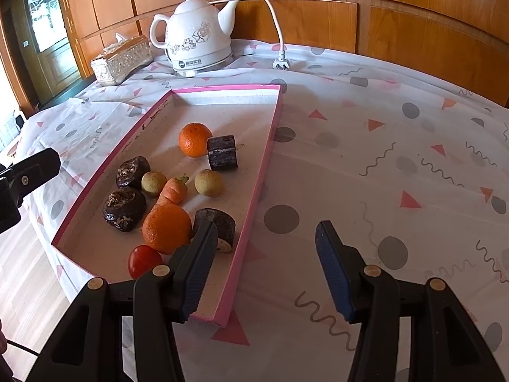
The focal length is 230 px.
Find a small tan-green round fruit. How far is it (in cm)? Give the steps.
Position in the image: (209, 181)
Edges: (209, 169), (209, 196)
Span in pixels = 196 − 169 = 27 px
Physical span ≈ 2.5 cm
Distance = focal length × physical span / span in pixels = 230 × 2.5 / 27 = 21.3 cm
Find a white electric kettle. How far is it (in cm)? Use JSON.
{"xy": [198, 30], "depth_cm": 41.1}
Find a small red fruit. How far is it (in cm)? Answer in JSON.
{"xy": [143, 257], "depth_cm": 15.0}
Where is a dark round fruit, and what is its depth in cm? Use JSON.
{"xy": [124, 207], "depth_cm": 18.5}
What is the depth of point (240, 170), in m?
0.24
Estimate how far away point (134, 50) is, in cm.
54.8
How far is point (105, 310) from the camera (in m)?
0.05
